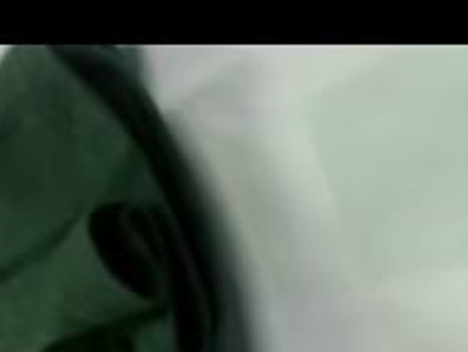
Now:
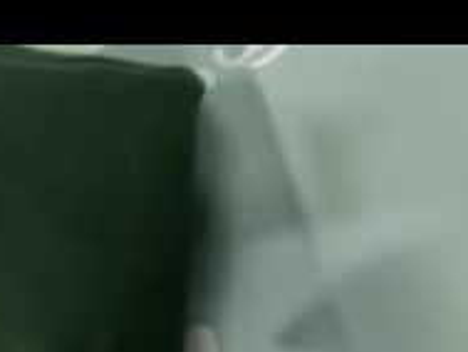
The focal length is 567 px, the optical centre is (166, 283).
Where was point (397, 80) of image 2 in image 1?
out of view
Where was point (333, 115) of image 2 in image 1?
out of view
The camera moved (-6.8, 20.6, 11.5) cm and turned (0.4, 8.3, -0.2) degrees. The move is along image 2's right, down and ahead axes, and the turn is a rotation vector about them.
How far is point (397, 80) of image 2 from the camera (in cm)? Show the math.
In image 1: out of view, so can't triangulate
Depth ≈ 12.8 cm
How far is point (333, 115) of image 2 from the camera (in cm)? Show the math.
In image 1: out of view, so can't triangulate
Depth ≈ 13.9 cm
